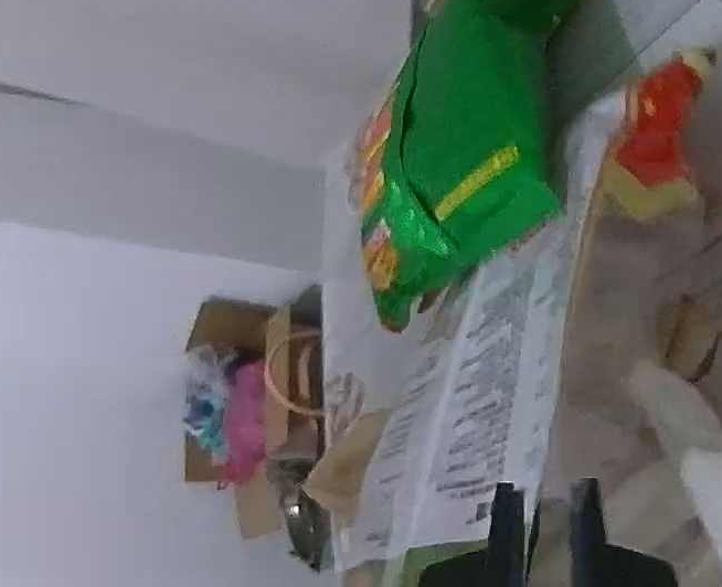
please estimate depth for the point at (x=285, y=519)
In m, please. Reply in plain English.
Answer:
The point at (x=285, y=519) is at a depth of 1.36 m.
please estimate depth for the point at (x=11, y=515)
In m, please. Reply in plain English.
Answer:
The point at (x=11, y=515) is at a depth of 1.43 m.
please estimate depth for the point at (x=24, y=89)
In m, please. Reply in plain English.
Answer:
The point at (x=24, y=89) is at a depth of 1.21 m.
